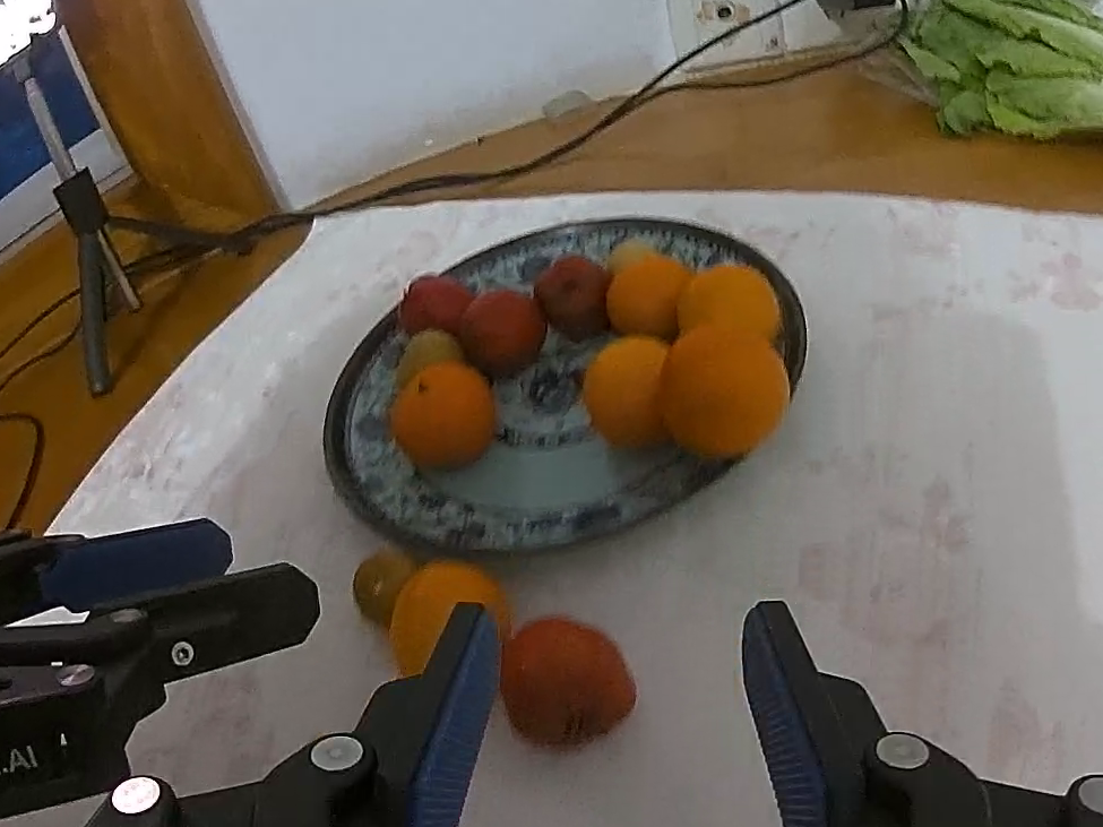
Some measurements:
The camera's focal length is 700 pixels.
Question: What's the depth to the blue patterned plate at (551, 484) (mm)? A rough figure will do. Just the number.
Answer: 218

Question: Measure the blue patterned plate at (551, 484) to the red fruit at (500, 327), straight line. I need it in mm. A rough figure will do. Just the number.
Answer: 61

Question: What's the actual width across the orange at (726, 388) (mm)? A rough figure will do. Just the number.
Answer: 33

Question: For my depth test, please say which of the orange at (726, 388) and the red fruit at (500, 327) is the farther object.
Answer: red fruit

